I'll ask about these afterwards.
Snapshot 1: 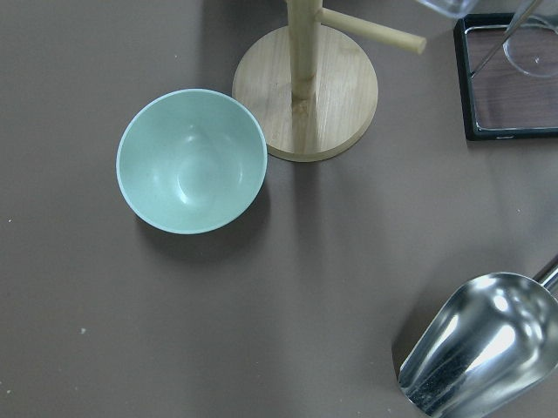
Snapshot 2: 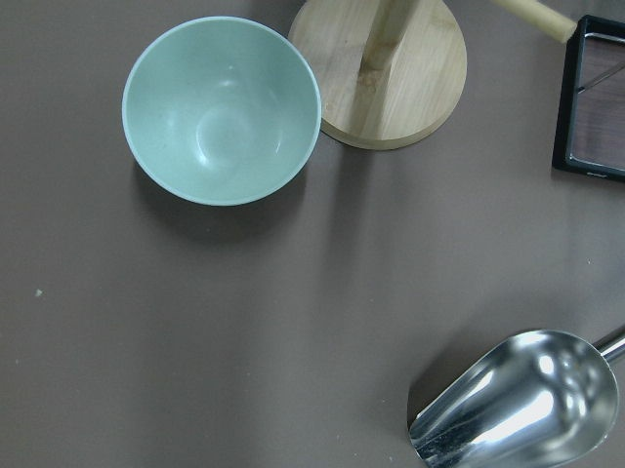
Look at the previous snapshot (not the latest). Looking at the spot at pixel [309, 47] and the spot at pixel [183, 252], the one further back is the spot at pixel [183, 252].
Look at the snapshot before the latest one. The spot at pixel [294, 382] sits thirty-seven centimetres from the camera.
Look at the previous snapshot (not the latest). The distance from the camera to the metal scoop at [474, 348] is thirty-five centimetres.
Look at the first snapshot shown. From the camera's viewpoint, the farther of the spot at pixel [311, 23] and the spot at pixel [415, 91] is the spot at pixel [415, 91].
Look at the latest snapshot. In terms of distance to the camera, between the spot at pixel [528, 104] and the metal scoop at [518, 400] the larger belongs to the spot at pixel [528, 104].
